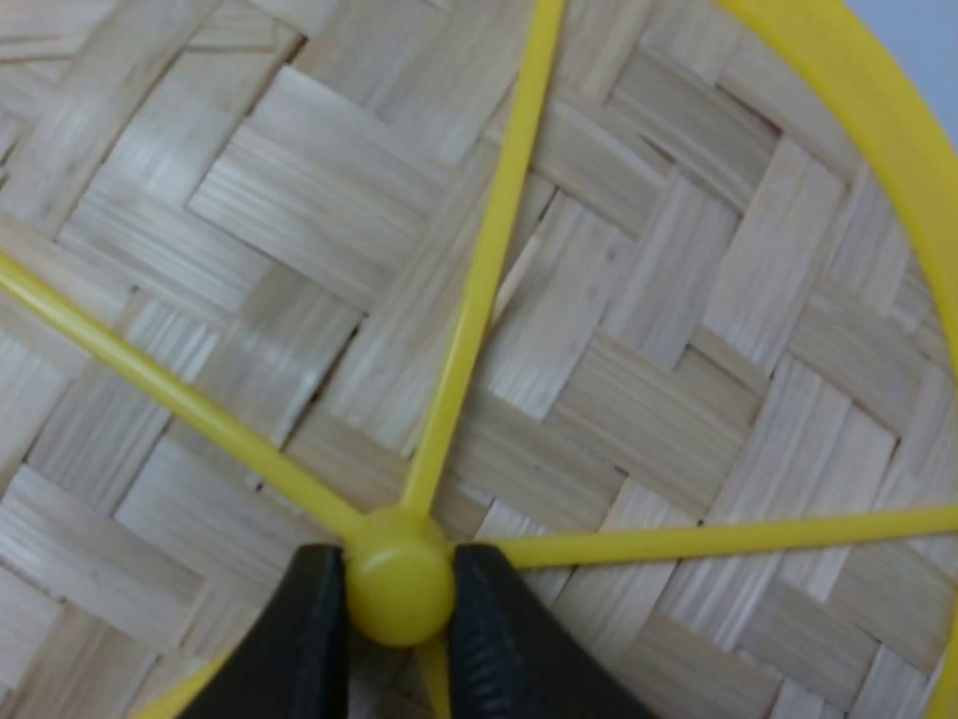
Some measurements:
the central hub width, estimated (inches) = 0.5
